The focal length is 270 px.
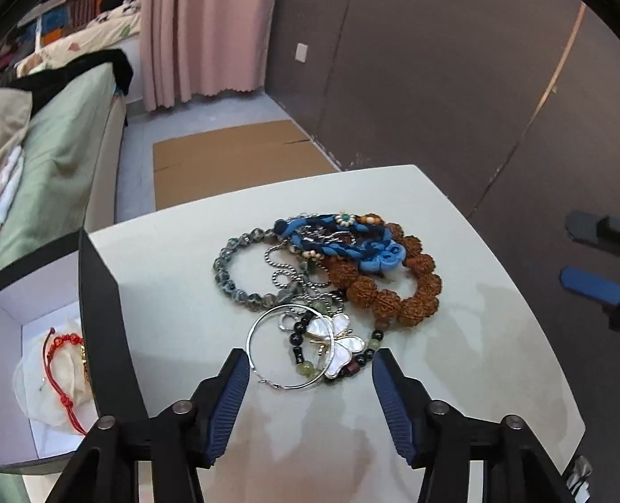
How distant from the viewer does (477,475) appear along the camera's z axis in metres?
0.107

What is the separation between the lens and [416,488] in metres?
0.104

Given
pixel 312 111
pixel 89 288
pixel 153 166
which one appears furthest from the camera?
pixel 312 111

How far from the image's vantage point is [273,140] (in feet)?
3.657

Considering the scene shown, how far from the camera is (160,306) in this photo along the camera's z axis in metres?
0.153

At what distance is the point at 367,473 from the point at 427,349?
0.090 m

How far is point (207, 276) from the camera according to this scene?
173 mm

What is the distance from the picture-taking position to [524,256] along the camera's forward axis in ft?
1.522

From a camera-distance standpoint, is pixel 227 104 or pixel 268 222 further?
pixel 227 104

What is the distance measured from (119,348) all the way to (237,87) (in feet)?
5.256

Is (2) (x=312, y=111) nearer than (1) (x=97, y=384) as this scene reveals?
No

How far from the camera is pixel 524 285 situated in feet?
1.549

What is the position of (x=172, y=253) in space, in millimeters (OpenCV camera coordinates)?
(-98, -1, 179)

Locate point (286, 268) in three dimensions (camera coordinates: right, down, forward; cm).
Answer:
(-1.6, 1.2, 18.7)

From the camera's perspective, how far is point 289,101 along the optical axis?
1.246 meters

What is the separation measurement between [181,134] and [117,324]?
1227mm

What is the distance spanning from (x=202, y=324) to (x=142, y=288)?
5.2 centimetres

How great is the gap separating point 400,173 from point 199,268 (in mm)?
226

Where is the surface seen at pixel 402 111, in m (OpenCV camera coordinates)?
(0.261, -0.409, 0.679)

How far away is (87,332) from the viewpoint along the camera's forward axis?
0.277 feet

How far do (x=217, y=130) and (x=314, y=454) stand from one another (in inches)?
50.97

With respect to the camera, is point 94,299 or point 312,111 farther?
point 312,111

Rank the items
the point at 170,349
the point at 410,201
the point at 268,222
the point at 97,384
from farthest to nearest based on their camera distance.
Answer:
1. the point at 410,201
2. the point at 268,222
3. the point at 170,349
4. the point at 97,384
